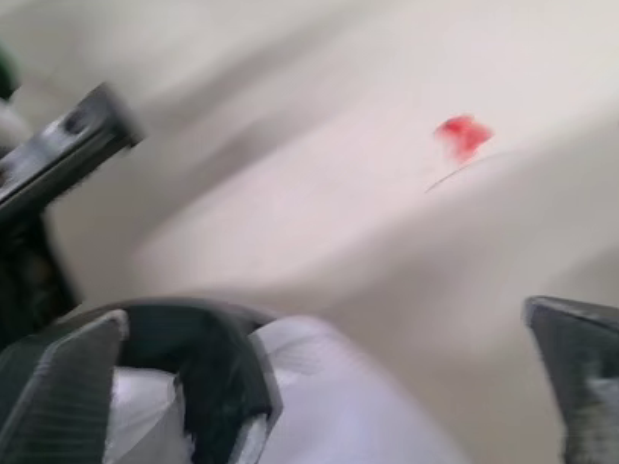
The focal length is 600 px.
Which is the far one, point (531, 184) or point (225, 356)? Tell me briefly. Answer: The more distant is point (531, 184).
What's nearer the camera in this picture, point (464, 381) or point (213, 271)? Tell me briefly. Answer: Should be point (464, 381).
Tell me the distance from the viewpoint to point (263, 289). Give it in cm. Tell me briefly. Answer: 15.0 cm, roughly.
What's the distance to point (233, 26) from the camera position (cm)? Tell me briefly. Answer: I'd estimate 19.7 cm.
